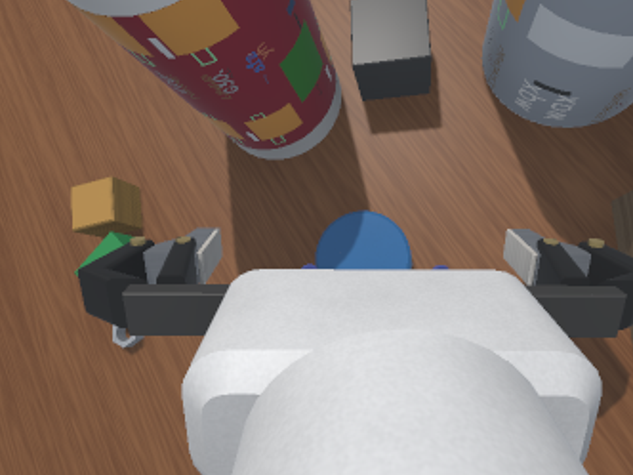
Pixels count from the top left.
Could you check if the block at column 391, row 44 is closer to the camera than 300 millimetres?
yes

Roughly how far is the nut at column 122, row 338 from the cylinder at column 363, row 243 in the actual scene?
approx. 132 millimetres

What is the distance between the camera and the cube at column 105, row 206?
approx. 210 millimetres

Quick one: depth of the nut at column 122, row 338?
approx. 220 millimetres

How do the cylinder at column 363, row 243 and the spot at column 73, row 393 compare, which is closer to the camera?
the cylinder at column 363, row 243

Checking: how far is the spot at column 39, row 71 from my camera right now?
approx. 265 millimetres

